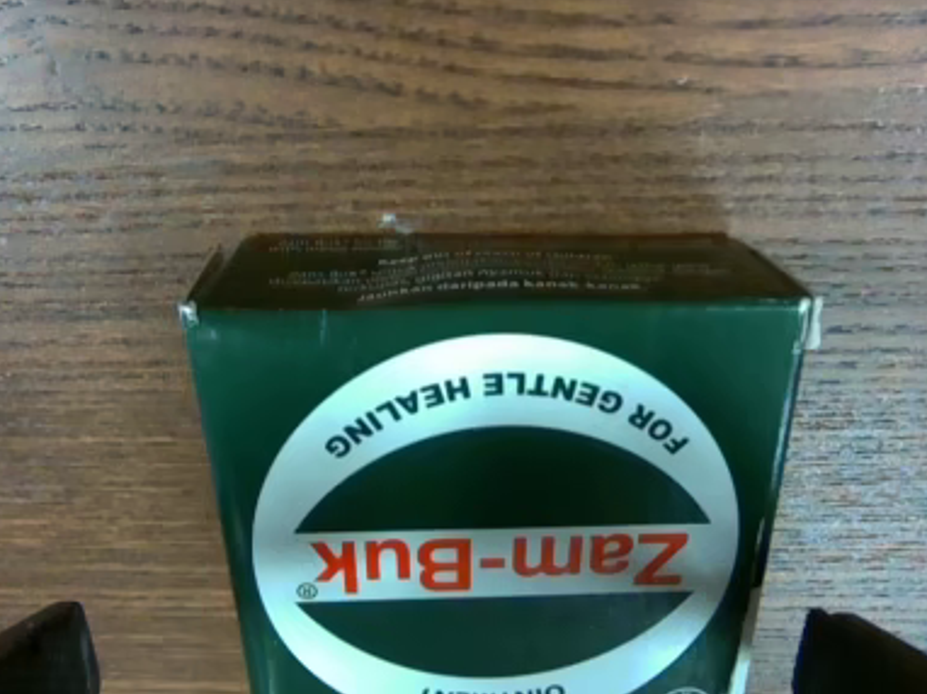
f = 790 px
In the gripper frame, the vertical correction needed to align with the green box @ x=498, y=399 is 32 millimetres up.
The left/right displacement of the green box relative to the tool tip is 4 millimetres to the right.
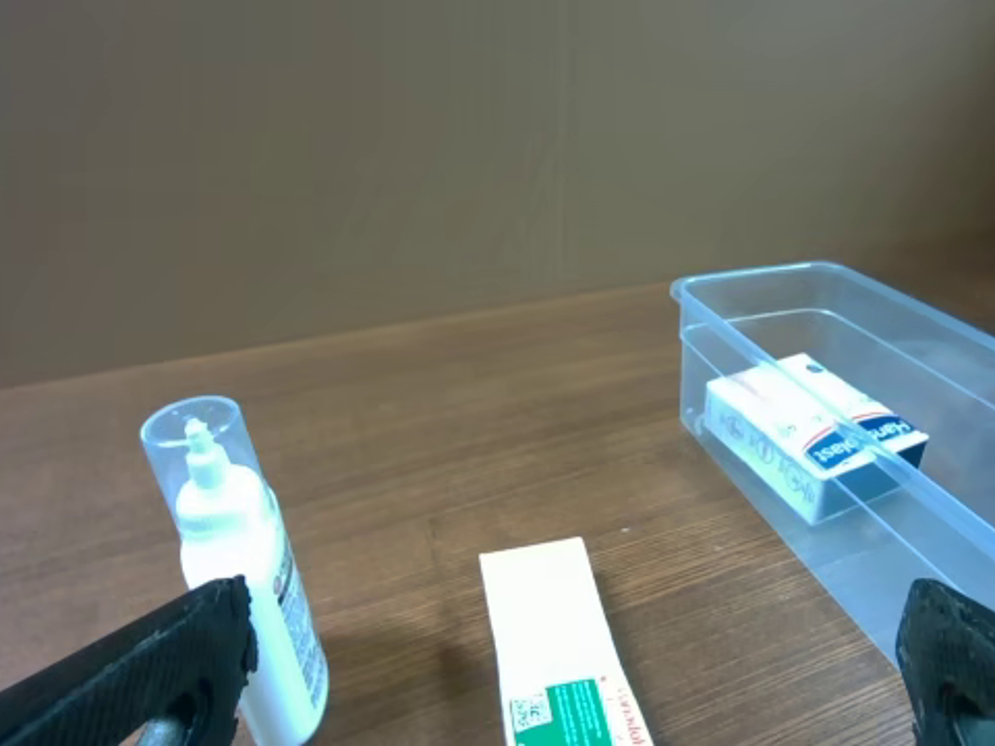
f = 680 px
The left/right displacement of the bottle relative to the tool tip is 115 millimetres to the left.
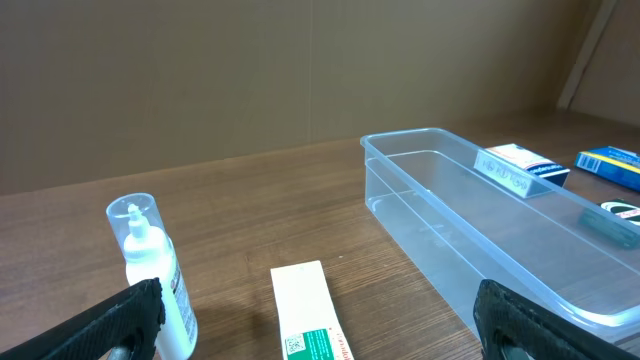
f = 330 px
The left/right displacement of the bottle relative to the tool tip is 116 millimetres to the left.
